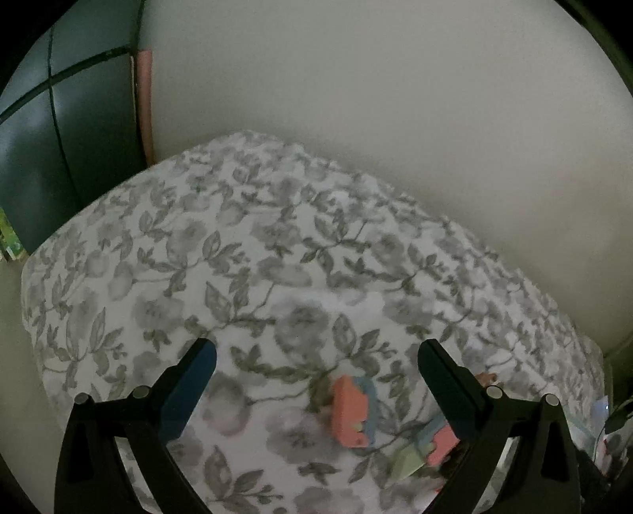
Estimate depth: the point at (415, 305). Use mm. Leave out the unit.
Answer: 289
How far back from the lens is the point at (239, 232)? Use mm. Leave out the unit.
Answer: 333
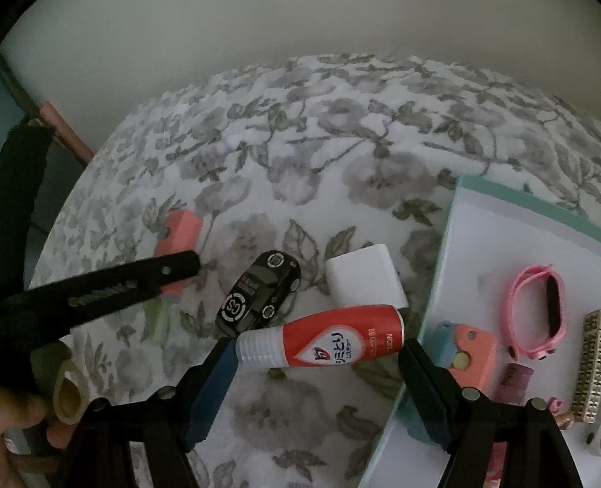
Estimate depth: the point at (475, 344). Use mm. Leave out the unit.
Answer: 109
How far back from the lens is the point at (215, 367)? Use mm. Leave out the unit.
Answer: 85
